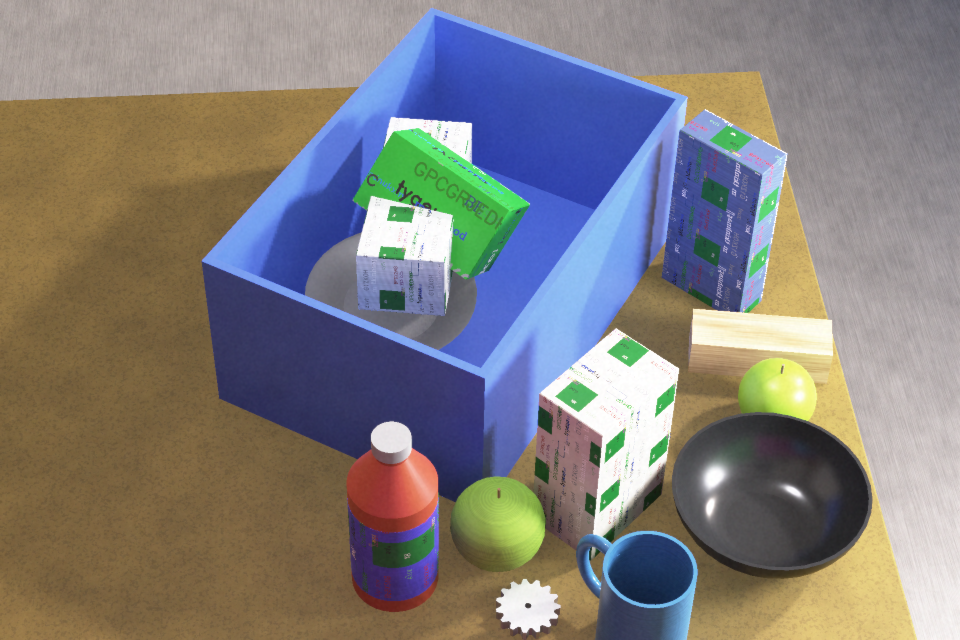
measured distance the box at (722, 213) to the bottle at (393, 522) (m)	0.44
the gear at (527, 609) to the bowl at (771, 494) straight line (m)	0.24
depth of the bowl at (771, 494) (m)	1.60
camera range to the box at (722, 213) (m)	1.67
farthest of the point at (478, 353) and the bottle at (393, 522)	point at (478, 353)
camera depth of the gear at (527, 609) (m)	1.51
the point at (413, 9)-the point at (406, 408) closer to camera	point at (406, 408)
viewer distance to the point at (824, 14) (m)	3.06
